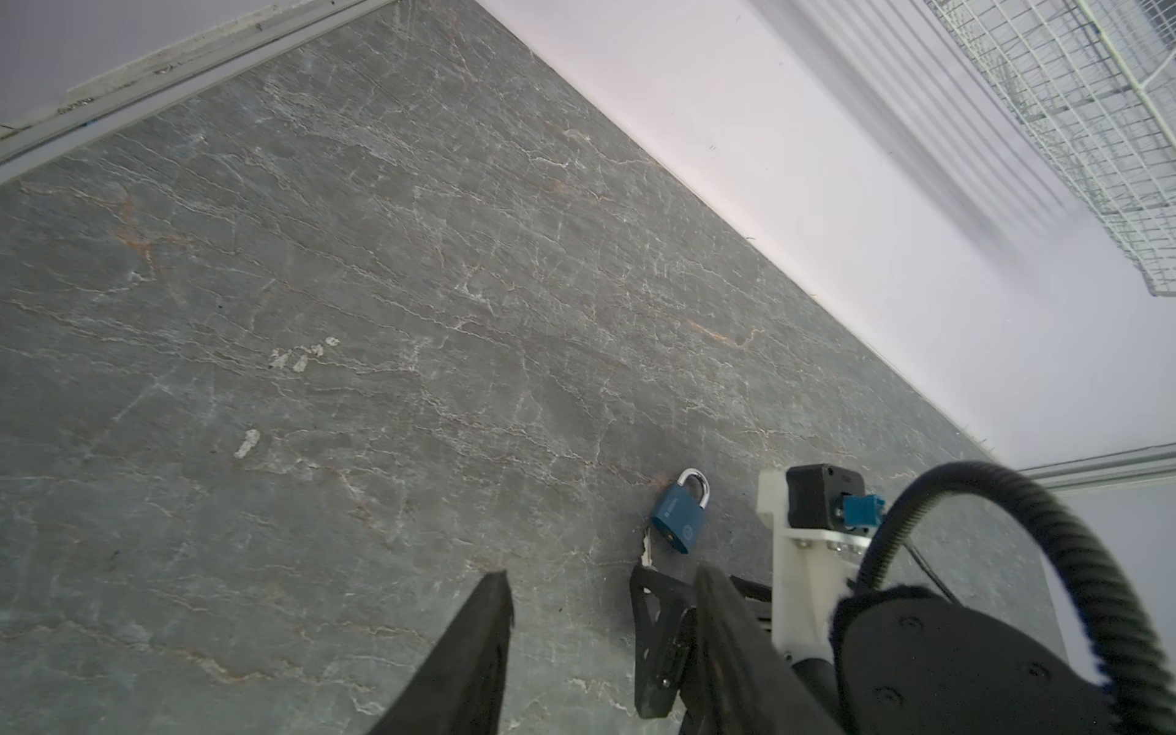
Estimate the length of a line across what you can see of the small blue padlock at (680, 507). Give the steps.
True size ≈ 4.0 cm
Edges: (661, 497), (704, 519)
Apparent size = sqrt((704 - 661)^2 + (519 - 497)^2) = 48 px
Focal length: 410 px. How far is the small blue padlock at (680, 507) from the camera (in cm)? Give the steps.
Depth = focal length * true size / apparent size = 410 * 4.0 / 48 = 34.2 cm
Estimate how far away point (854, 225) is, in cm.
53.8
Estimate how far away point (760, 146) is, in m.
0.509
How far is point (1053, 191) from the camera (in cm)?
45.4
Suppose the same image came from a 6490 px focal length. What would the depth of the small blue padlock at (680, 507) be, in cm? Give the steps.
Depth = focal length * true size / apparent size = 6490 * 4.0 / 48 = 540.8 cm
